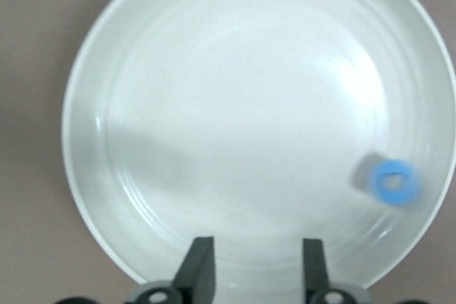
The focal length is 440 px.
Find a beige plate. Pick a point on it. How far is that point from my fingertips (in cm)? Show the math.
Where the fingertips would meet: pixel (260, 265), depth ≈ 16.4 cm
Beige plate: pixel (208, 34), depth ≈ 22.2 cm
Ahead = object depth - fingertip depth = 22.2 - 16.4 = 5.8 cm
Right of the fingertips ≈ -3.0 cm
Down from the fingertips ≈ -9.5 cm
Distance = sqrt(ahead^2 + right^2 + down^2) = sqrt(5.8^2 + (-3.0)^2 + (-9.5)^2) = 11.5 cm
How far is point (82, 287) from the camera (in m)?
0.24
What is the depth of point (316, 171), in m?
0.25
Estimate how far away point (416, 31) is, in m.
0.22
